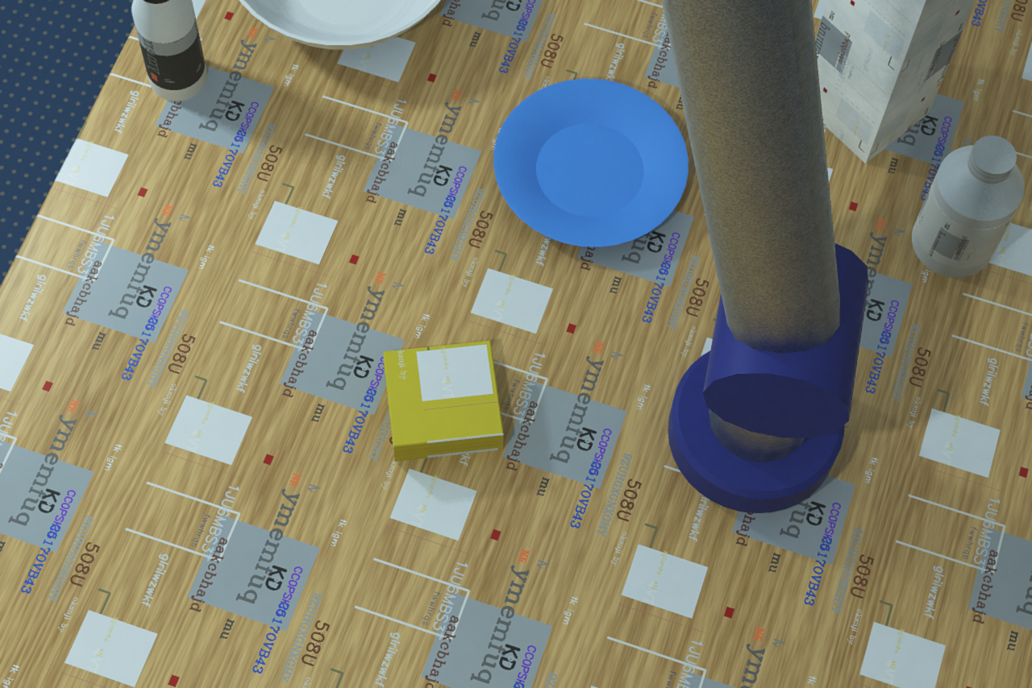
Q: what depth is the plate at <590, 163> at
A: Its depth is about 1.44 meters.
Q: camera distance: the point at <743, 180> less than the point at <978, 1>?
A: Yes.
Q: Roughly how far is the point at <617, 180> from the box at <443, 400> in the actual scene?
A: About 0.23 meters apart.
Q: Can you tell how far the bottle at <968, 208> is from the camera?
A: Estimated at 1.34 meters.
Q: Judge whether the box at <443, 400> lies more than 3 meters away from the camera.
A: No.
Q: Would you say the point at <697, 196> lies more than 3.5 meters from where the camera is?
A: No.
Q: What's the 3D distance the plate at <590, 163> to the bottle at <968, 208>?
A: Close to 0.28 meters.
